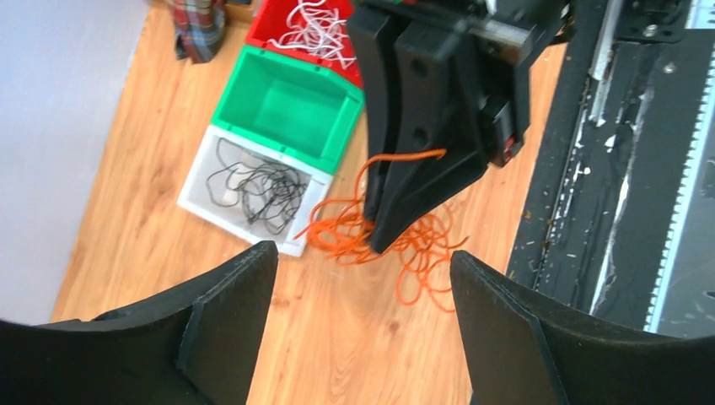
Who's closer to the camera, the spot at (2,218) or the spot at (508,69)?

spot at (508,69)

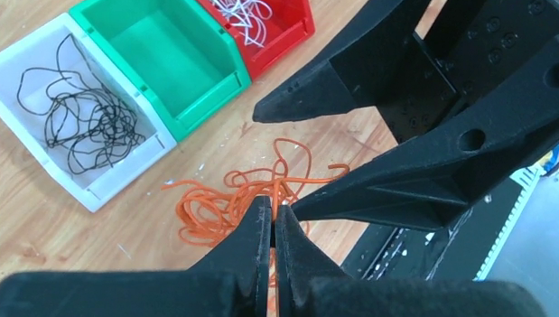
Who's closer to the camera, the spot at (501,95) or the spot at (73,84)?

spot at (501,95)

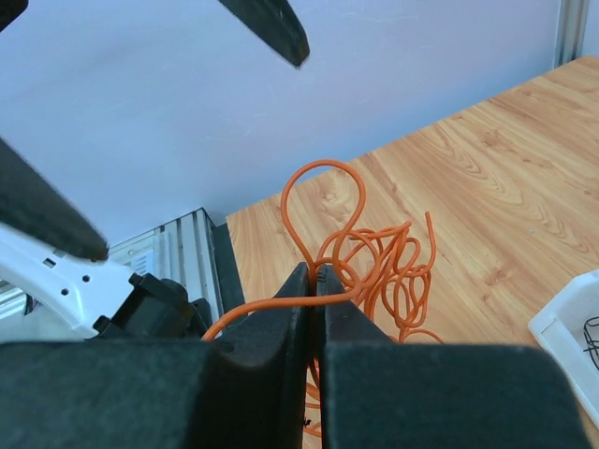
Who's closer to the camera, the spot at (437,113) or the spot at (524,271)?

spot at (524,271)

